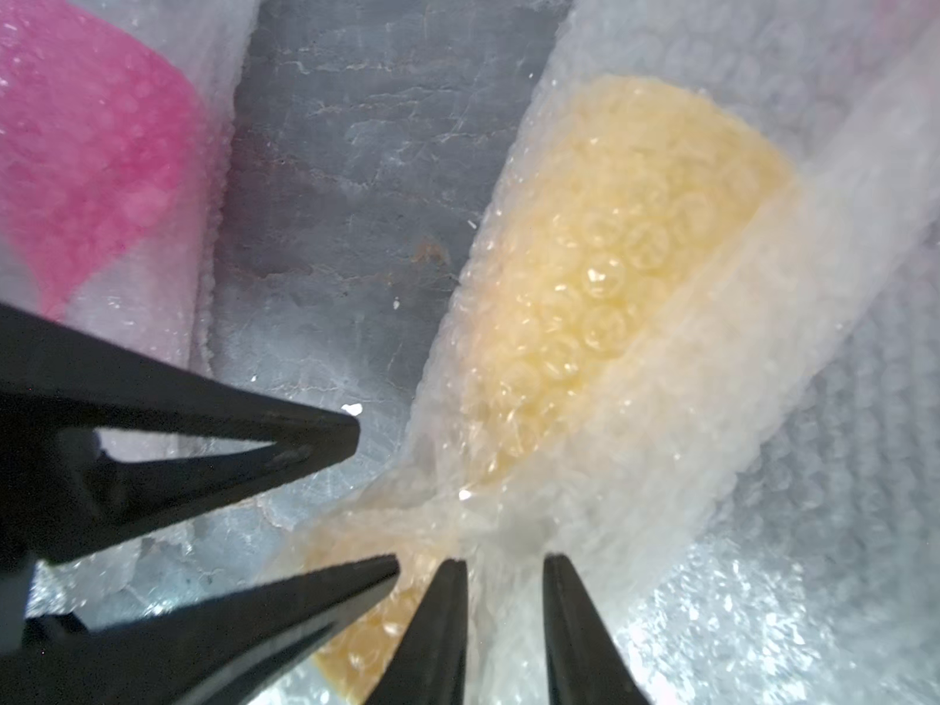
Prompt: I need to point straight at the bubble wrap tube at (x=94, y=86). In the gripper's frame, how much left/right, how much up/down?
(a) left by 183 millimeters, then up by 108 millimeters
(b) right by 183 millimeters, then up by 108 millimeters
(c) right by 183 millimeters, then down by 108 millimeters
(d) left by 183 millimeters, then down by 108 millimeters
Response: a

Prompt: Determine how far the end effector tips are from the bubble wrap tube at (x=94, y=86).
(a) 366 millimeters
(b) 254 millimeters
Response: b

